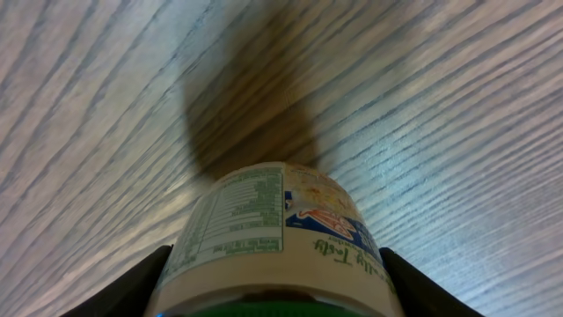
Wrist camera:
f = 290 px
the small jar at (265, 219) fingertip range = 3.0 centimeters
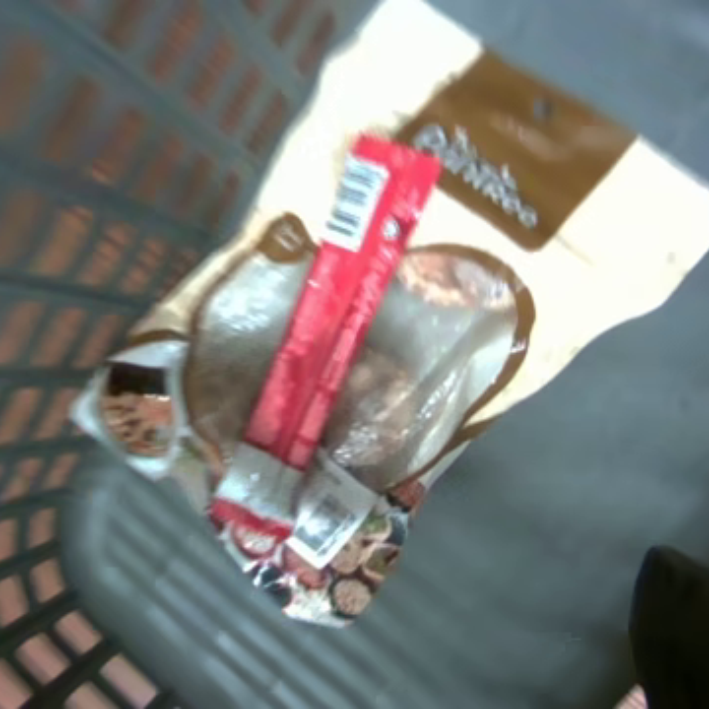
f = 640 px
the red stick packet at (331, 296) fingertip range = 15.8 centimeters
